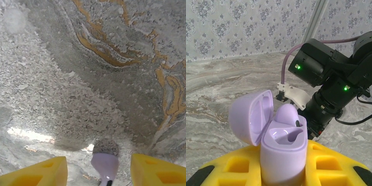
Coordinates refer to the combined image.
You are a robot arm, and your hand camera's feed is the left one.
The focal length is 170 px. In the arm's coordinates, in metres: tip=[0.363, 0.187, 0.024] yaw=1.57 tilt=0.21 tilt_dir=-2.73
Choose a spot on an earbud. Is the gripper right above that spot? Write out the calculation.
Earbud: pixel (103, 164)
Spot straight below the gripper: (99, 155)
Offset right in the picture ≈ 0.003 m
Offset up in the picture ≈ -0.004 m
Picture right, in the arm's axes = (cos(yaw), sin(yaw)) = (cos(1.57), sin(1.57)) = (0.001, 1.000)
Picture up, in the arm's axes = (-sin(yaw), cos(yaw)) = (-1.000, 0.001)
Move = offset right × picture right + offset up × picture up = 0.003 × (0.001, 1.000) + (-0.004) × (-1.000, 0.001) = (0.004, 0.003) m
New position = tip + move = (0.363, 0.187) + (0.004, 0.003) = (0.367, 0.190) m
Length of the move = √(0.004² + 0.003²) = 0.005 m
Lined up (within 0.02 m)? 0.005 < 0.02, so yes
